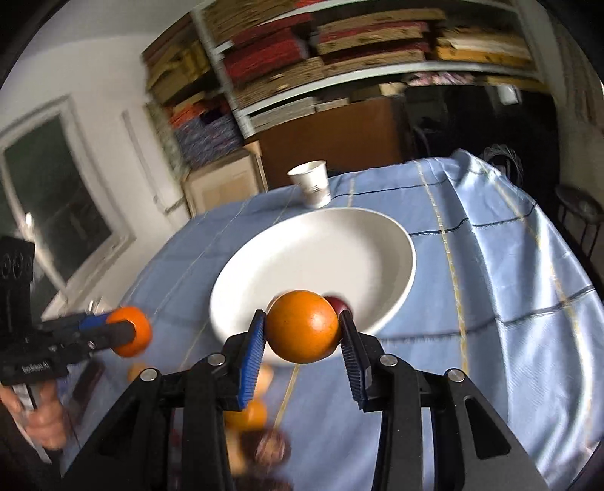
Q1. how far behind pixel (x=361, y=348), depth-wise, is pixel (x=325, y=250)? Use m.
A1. around 0.252 m

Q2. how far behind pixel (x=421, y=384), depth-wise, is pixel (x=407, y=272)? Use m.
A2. around 0.151 m

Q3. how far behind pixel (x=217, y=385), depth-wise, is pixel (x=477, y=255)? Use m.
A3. around 0.150 m

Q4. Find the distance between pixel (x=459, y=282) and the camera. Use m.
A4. around 0.217 m

